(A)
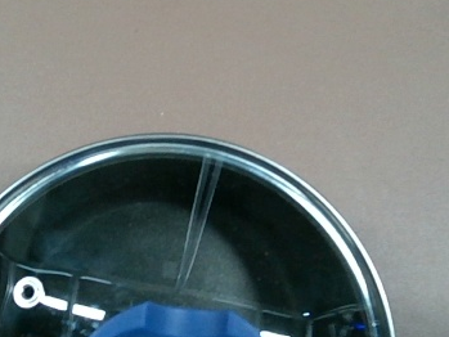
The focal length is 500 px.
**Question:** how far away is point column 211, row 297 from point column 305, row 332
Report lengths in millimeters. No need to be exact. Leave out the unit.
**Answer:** 43

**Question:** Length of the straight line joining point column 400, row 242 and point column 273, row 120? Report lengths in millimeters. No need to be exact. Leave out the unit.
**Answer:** 99

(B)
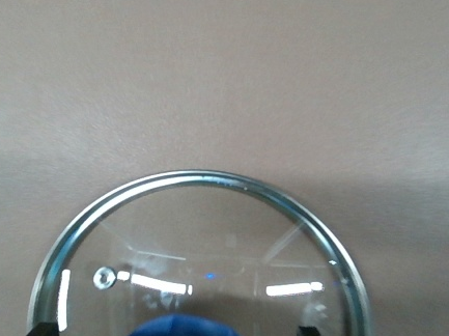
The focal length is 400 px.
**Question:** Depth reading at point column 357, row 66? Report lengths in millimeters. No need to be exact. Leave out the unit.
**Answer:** 205

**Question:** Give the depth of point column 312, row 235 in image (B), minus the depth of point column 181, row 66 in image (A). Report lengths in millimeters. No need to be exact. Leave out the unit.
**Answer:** -85

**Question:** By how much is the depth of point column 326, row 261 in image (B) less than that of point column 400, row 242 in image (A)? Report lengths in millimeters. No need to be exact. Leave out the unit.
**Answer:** 84

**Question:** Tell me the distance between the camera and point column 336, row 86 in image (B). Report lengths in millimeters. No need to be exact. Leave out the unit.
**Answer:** 205

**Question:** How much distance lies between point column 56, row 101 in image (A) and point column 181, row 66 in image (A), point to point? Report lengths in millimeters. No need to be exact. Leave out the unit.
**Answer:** 73

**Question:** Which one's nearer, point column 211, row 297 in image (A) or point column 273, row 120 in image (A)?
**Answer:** point column 211, row 297 in image (A)

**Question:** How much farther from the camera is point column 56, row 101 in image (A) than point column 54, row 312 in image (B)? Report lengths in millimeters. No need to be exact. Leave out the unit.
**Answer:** 73

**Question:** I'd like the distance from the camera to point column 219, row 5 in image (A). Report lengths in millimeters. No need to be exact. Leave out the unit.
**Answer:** 296

